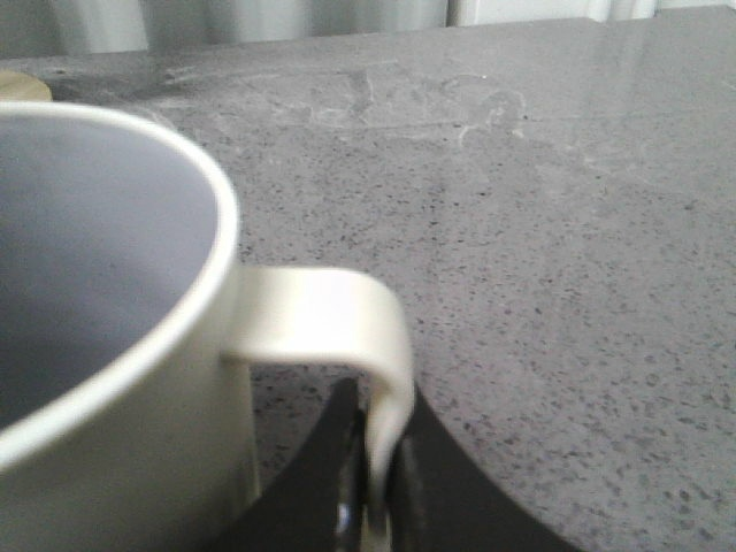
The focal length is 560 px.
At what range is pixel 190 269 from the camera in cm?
10.3

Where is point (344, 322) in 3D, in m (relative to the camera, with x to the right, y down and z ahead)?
(-0.003, 0.009, 0.081)

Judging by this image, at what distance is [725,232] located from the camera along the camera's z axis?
0.257m

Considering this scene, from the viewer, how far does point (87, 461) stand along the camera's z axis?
2.36 inches

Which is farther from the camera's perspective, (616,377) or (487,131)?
(487,131)

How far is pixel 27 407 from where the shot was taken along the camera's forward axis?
5.02 inches

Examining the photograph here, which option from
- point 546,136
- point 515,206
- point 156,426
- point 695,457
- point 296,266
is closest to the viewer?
point 156,426

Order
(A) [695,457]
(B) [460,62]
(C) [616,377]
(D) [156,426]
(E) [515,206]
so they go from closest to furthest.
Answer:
(D) [156,426] < (A) [695,457] < (C) [616,377] < (E) [515,206] < (B) [460,62]

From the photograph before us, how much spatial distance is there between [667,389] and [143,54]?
0.422m

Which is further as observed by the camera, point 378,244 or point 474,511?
point 378,244

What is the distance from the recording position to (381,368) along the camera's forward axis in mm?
78

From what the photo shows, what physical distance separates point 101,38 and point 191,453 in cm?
50.5

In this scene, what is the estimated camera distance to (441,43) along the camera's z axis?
47.4 centimetres

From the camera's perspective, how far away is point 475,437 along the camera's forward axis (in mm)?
168

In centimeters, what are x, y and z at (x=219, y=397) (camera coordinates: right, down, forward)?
(-2.0, 1.9, 7.9)

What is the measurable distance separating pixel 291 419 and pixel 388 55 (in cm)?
34.6

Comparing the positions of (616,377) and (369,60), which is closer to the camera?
(616,377)

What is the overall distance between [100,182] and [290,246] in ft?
0.466

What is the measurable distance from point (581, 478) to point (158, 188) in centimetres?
13.5

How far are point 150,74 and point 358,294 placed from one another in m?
0.379

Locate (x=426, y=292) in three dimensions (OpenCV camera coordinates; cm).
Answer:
(2.4, 1.2, 22.0)

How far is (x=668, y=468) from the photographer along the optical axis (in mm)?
162

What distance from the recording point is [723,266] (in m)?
0.237
